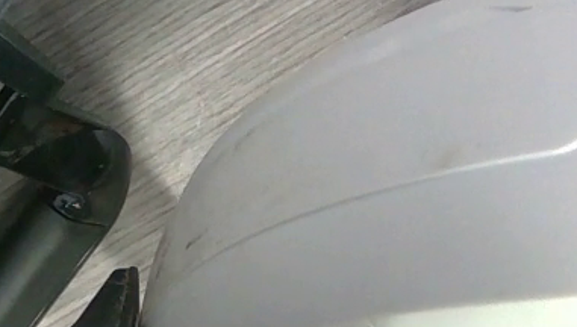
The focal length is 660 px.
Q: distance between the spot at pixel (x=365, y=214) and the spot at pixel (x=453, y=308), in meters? 0.013
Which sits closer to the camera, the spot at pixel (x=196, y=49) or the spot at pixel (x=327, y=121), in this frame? spot at pixel (x=327, y=121)
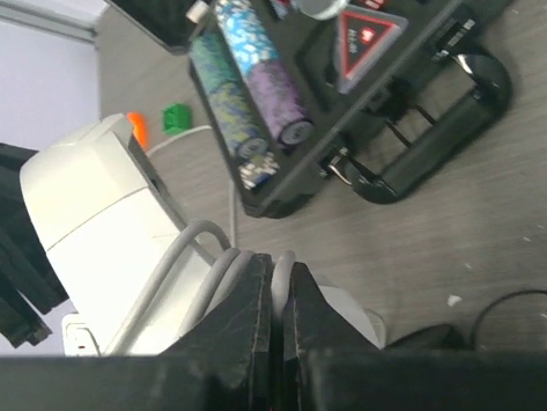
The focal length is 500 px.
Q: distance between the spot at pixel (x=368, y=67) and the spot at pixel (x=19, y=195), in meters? 0.254
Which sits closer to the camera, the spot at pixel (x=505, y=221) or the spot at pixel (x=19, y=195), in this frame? spot at pixel (x=19, y=195)
